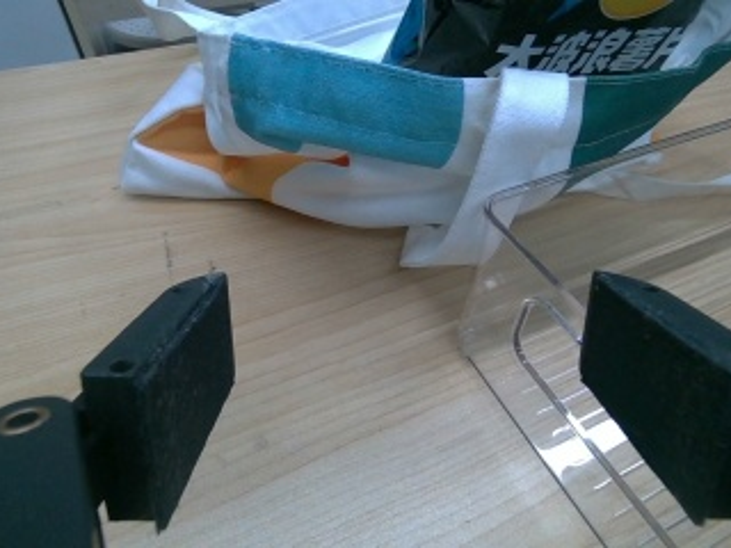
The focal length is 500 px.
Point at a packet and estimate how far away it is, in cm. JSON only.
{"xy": [462, 37], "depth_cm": 19.9}
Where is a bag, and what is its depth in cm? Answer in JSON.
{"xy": [371, 142], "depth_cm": 18.5}
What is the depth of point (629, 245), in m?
0.270
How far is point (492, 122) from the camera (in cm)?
16.4
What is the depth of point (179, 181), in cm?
28.6
